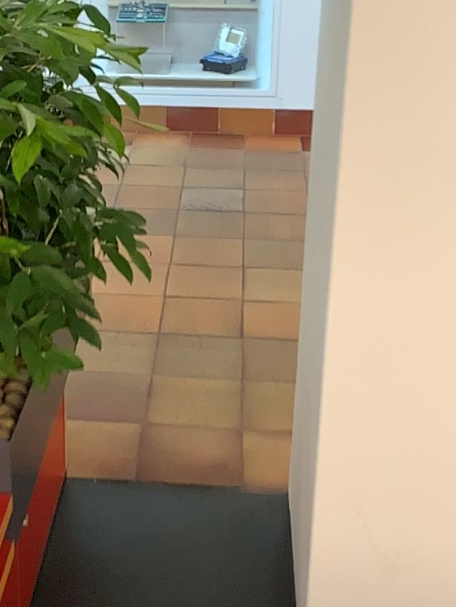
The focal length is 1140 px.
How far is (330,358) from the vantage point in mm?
1847

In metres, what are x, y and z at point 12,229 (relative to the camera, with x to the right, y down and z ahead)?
(-0.41, -0.14, 2.17)

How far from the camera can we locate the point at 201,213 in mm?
4207

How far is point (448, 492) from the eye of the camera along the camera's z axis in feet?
6.45

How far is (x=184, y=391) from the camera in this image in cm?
306

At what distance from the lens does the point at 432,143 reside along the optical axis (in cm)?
170

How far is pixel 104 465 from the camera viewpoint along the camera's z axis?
9.02 ft

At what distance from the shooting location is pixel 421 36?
5.34ft

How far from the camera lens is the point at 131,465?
109 inches

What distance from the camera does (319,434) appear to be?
1.91 meters
